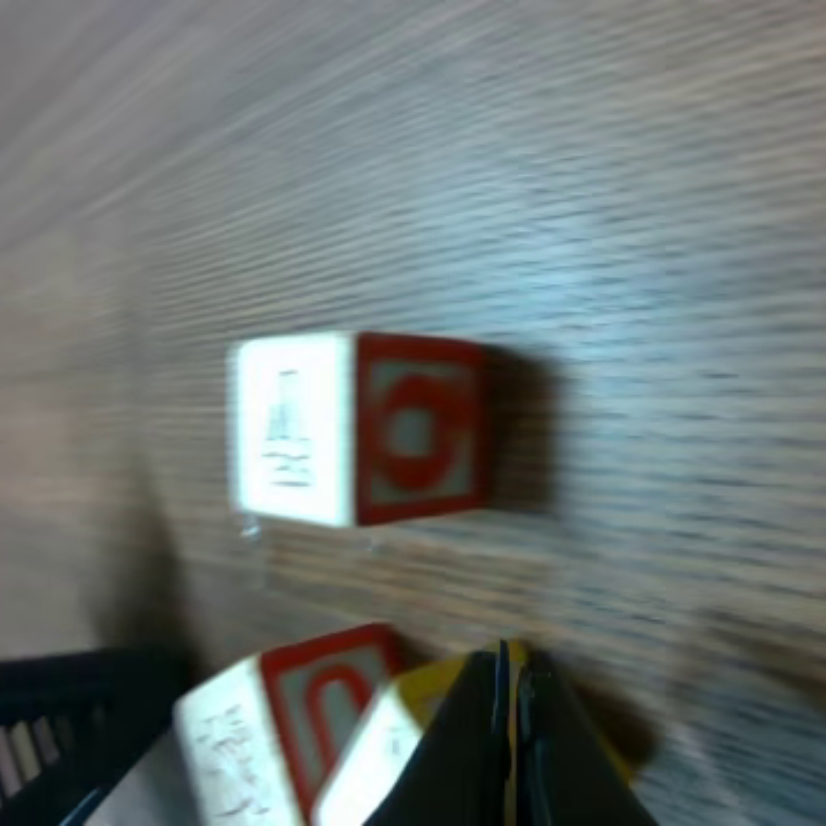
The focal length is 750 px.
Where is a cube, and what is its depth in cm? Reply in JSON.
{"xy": [359, 402], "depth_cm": 11.0}
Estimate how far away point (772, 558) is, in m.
0.099
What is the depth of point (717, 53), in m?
0.103
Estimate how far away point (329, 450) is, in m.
0.111
